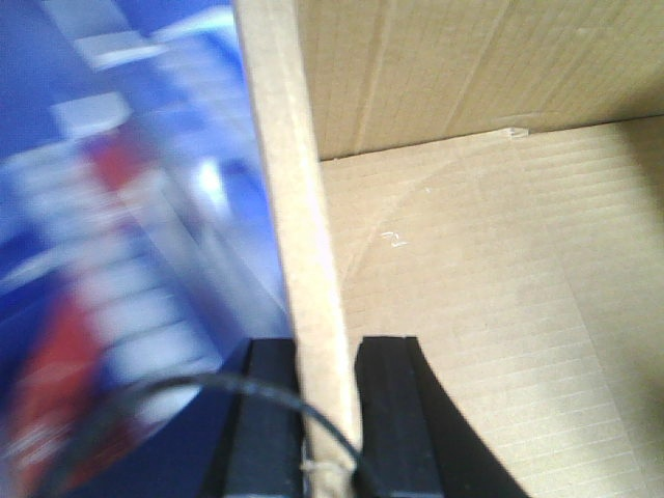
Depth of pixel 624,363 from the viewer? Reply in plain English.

283 mm.

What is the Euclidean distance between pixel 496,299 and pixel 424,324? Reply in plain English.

45 mm or so.

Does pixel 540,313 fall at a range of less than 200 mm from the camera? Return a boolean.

False

